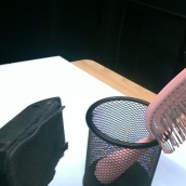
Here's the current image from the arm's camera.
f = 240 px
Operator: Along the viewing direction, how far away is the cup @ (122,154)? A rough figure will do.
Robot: It's about 22 cm away.
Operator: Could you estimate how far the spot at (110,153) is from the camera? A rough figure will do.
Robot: Approximately 22 cm.
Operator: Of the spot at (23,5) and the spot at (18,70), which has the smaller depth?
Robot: The spot at (18,70) is closer to the camera.
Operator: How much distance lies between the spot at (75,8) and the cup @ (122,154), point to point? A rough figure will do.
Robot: Around 129 cm.
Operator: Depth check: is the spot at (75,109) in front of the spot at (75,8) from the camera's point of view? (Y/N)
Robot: Y.
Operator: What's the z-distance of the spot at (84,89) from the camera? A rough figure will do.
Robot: Around 50 cm.
